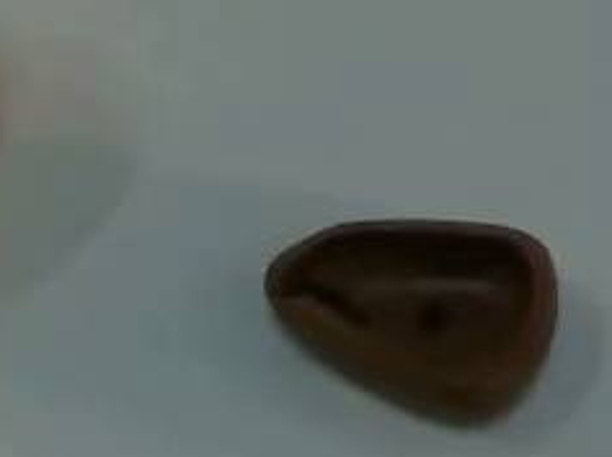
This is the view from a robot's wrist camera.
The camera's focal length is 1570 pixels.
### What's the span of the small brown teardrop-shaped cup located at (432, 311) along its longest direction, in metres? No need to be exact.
about 0.09 m

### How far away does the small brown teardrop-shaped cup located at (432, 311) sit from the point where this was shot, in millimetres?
about 516 mm

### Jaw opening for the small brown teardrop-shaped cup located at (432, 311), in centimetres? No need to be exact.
about 6 cm

